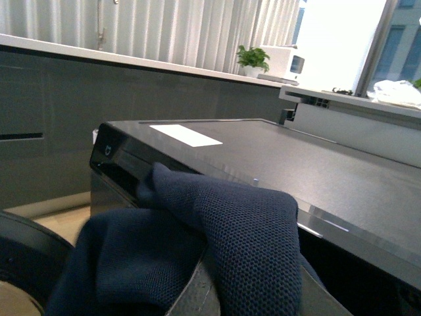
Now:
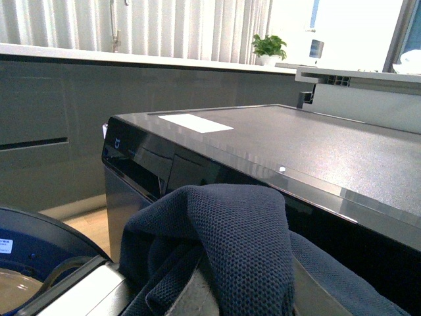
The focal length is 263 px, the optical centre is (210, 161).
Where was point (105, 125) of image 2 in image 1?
[95, 130]
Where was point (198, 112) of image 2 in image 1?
[188, 123]
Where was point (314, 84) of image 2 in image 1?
[296, 103]
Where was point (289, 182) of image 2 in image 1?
hidden
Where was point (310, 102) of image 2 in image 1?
[292, 119]
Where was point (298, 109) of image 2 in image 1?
[281, 126]
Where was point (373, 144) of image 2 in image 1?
[348, 167]
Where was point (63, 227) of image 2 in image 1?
[43, 231]
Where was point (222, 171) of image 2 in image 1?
hidden
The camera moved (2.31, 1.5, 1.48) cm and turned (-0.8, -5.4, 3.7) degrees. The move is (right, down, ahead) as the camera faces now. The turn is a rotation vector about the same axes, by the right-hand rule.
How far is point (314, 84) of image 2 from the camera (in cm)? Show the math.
In image 1: (296, 103)
Lens distortion: small
Corrected for the turn = (296, 103) rotated by (0.8, 5.4, -3.7) degrees = (320, 91)
Shift in y = 91 - 84 = 7 px, too small to triangulate
Depth ≈ 77.5 cm
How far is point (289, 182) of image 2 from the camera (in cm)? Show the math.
In image 1: hidden, so can't triangulate
Depth ≈ 24.3 cm
